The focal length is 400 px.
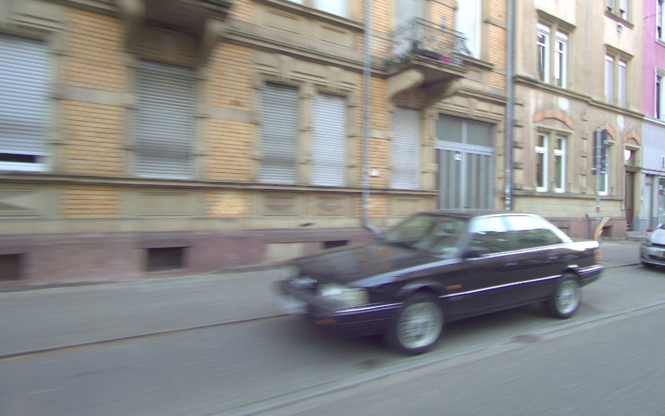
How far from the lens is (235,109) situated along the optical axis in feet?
25.6

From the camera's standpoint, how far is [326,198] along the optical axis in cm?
890

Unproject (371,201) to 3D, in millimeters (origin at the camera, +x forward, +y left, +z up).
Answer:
(9487, -955, 145)

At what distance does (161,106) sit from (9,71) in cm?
211

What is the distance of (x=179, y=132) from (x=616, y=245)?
1367 cm

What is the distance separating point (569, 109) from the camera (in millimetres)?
13384

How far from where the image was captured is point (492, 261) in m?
4.45

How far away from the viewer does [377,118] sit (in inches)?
373

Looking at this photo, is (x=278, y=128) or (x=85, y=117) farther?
(x=278, y=128)

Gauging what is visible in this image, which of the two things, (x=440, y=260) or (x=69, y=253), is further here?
(x=69, y=253)

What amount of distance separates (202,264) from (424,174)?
19.2 feet

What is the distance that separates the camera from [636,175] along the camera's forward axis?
53.2 ft

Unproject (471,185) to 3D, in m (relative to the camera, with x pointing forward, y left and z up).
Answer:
(11.52, -4.13, 0.62)

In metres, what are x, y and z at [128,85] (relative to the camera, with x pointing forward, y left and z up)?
(7.02, 3.49, 2.02)

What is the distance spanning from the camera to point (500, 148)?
1169cm

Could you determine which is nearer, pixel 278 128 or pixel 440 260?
pixel 440 260

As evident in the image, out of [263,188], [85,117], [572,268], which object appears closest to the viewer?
[572,268]

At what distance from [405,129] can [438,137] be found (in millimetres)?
1155

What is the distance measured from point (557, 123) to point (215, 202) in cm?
1156

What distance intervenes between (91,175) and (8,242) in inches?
55.1

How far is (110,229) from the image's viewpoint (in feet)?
22.3

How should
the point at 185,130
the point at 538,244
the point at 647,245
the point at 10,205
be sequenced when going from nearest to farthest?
the point at 538,244, the point at 10,205, the point at 185,130, the point at 647,245

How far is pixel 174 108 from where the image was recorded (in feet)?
24.5
